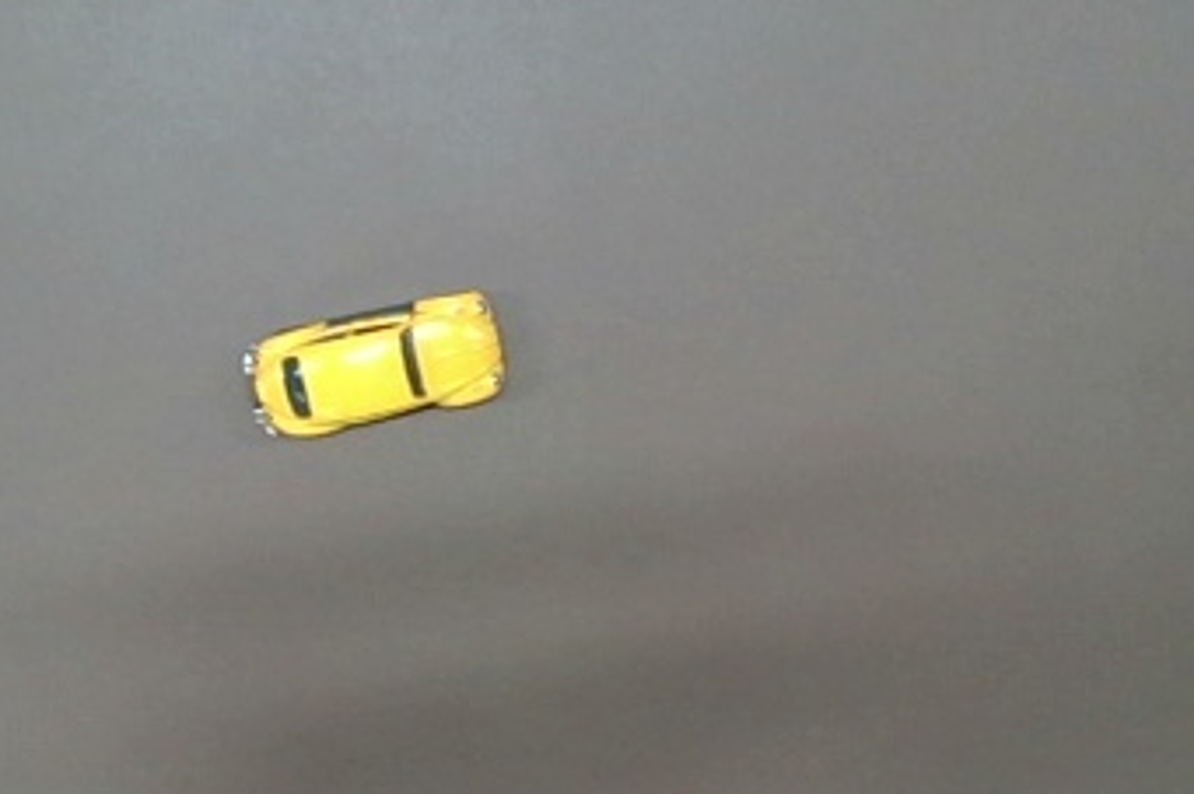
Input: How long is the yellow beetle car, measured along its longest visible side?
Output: 10.5 centimeters
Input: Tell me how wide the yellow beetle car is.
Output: 4.4 centimeters
